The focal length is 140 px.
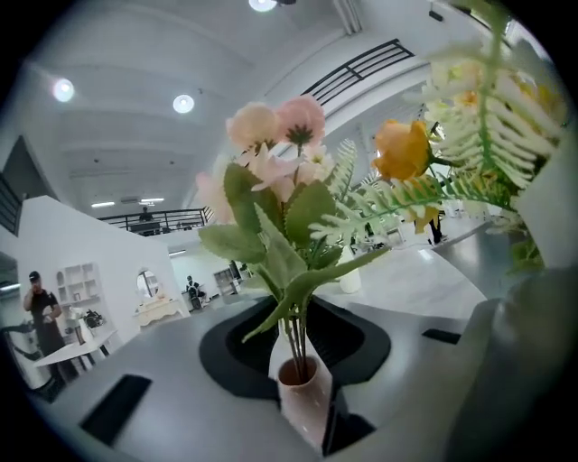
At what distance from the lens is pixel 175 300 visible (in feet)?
6.573

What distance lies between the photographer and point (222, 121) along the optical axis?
11.620 ft

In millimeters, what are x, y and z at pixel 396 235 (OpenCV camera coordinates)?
(2928, 138, 3195)

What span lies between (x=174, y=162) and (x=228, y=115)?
2728 mm

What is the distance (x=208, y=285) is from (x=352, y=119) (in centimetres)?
608.9

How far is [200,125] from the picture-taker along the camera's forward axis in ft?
11.034

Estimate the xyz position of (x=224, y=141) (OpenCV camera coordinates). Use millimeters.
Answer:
(-2358, -3229, 4151)

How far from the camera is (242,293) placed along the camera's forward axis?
457.9 centimetres

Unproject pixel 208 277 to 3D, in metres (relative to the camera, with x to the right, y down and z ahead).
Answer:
(-3.048, 1.783, 4.519)

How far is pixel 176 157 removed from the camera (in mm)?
3859

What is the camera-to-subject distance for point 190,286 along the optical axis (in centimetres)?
355.9

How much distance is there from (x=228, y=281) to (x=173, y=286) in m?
3.038

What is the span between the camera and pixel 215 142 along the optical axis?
4.072 m

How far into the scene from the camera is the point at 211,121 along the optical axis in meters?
3.401

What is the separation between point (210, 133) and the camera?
3745mm
